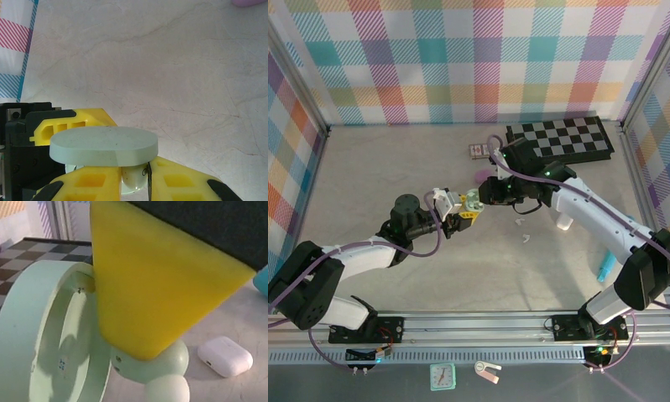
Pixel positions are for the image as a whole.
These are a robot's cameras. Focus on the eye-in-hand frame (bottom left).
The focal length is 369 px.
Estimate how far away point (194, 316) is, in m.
0.076
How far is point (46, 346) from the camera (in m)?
0.080
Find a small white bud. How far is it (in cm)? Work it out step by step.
Position in the image: (225, 356)
Opposite edges: (206, 341), (243, 371)
Apparent size = √((243 − 206)² + (371 − 341)²) = 48 px
True size ≈ 5.4 cm
Depth = focal length × true size ÷ apparent size = 369 × 5.4 ÷ 48 = 41.5 cm
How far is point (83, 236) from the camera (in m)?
0.819
